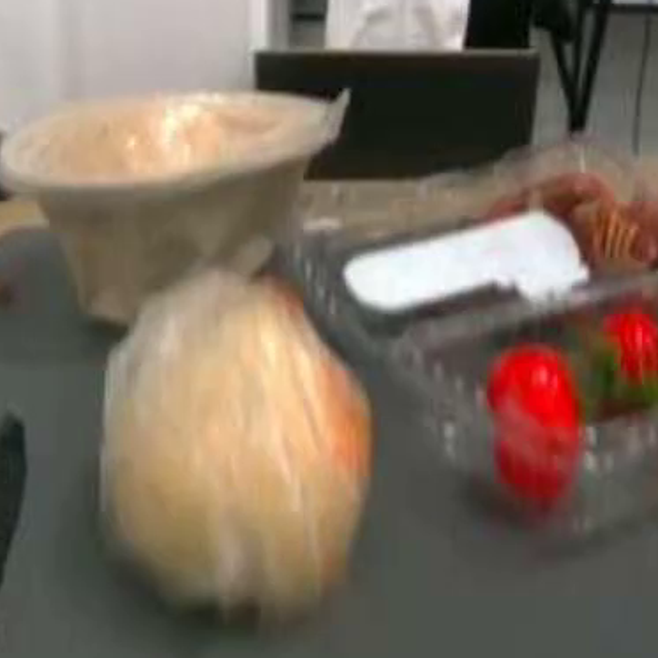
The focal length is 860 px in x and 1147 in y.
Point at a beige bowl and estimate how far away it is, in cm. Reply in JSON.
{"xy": [159, 189], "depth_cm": 34.7}
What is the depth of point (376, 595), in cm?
24.2
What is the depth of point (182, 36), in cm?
73.8
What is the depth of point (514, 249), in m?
0.412
